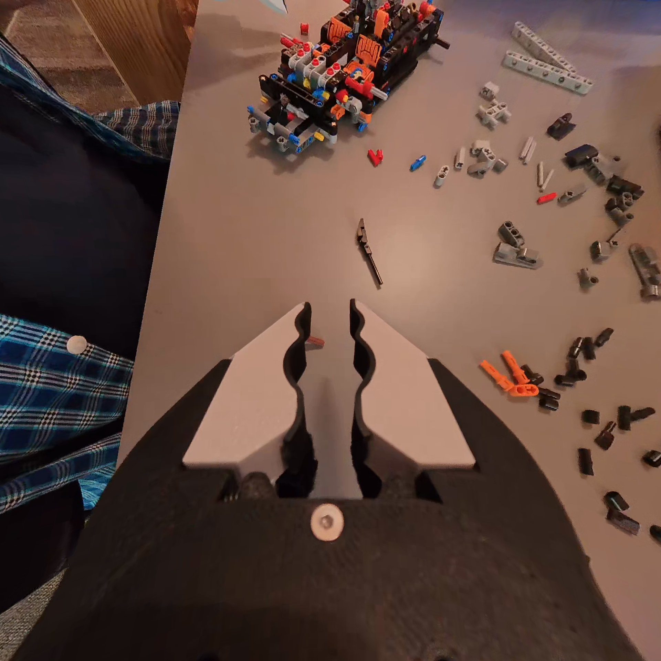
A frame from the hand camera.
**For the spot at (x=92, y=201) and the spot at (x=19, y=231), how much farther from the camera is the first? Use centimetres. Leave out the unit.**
4.5

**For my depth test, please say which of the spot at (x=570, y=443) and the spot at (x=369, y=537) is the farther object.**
spot at (x=570, y=443)

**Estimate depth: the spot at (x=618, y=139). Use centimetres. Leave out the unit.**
25.5

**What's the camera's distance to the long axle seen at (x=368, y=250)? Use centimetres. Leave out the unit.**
22.0

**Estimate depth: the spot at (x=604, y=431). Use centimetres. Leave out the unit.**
18.4

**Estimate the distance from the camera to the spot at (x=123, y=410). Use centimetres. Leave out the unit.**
19.9

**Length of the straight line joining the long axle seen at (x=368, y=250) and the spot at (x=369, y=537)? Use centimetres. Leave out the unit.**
20.1

